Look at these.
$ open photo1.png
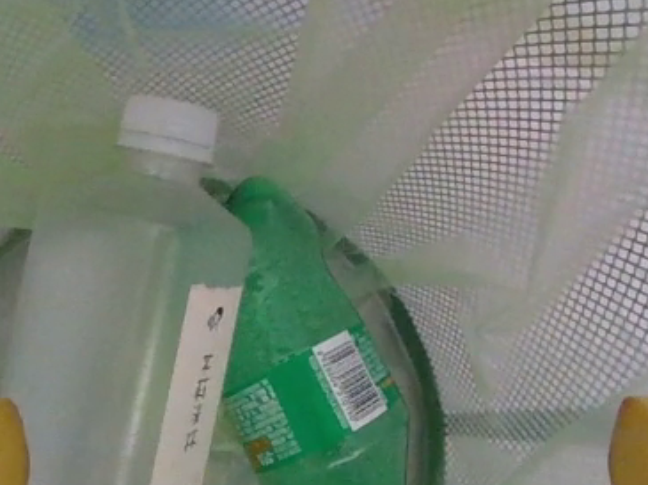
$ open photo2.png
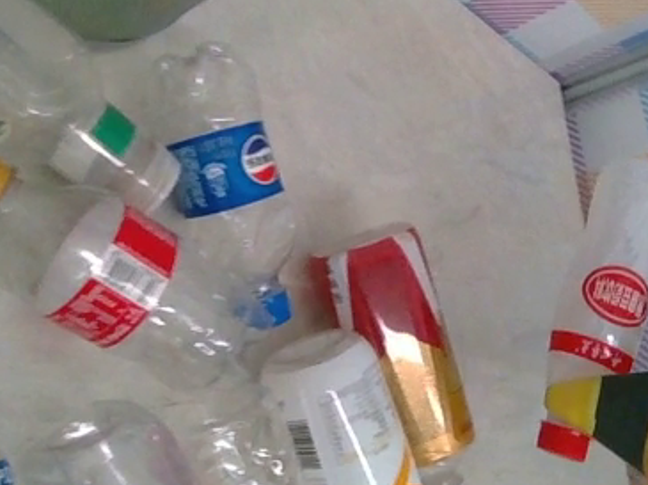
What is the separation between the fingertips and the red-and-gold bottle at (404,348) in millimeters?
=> 327 mm
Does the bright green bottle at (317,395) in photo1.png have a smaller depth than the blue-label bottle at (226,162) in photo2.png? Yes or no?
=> Yes
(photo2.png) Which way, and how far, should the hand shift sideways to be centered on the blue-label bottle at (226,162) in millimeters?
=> 45 mm left
